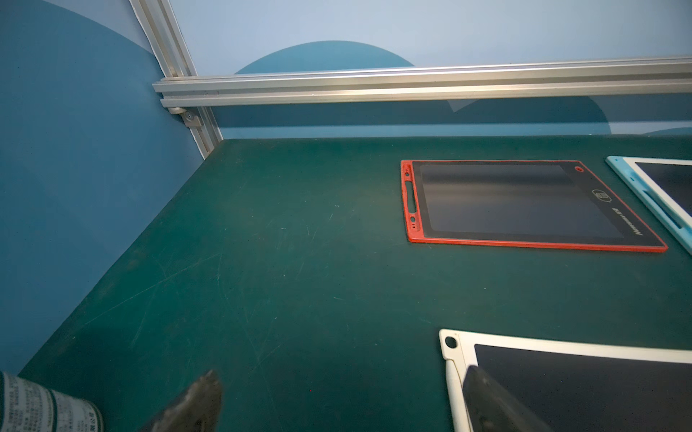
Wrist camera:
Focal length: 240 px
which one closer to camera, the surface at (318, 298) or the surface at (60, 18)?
the surface at (318, 298)

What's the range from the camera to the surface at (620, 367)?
155 mm

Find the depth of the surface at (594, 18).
282 mm

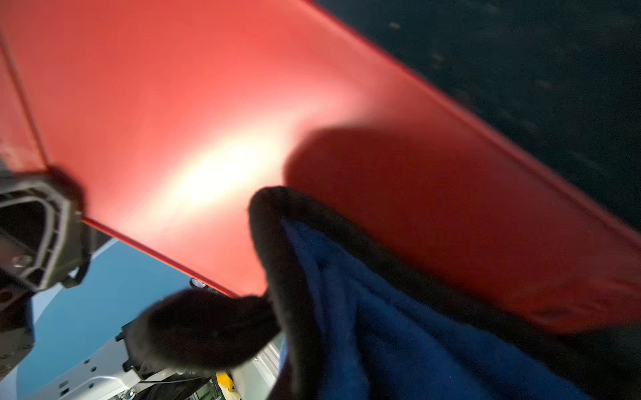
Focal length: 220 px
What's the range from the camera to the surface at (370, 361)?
64 mm

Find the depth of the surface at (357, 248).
80 mm

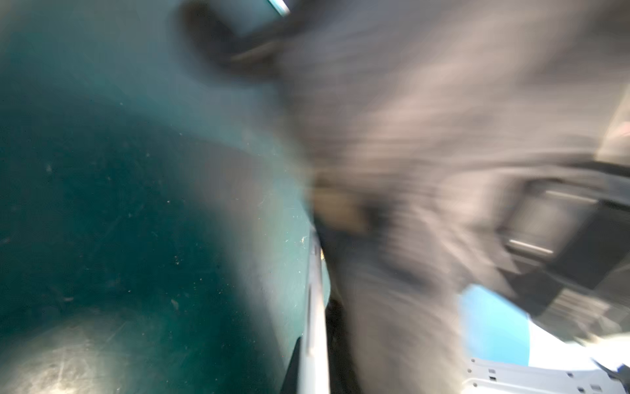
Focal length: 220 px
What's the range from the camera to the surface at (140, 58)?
124 mm

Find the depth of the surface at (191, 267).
148 mm

